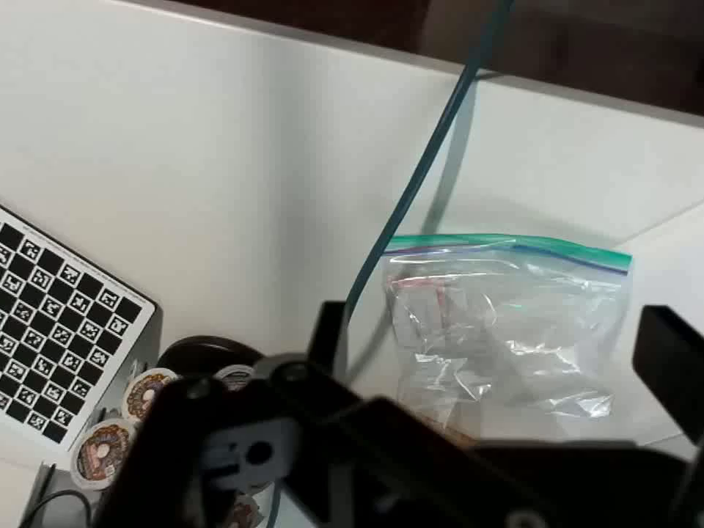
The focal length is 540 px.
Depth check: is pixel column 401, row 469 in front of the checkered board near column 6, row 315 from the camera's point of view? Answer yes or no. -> yes
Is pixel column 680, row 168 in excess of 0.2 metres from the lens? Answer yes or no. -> yes
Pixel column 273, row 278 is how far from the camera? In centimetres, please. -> 47.7 centimetres
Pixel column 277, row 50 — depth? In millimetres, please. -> 366 millimetres
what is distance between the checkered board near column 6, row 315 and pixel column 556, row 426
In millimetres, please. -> 529 millimetres
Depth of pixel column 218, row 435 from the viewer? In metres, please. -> 0.100 metres
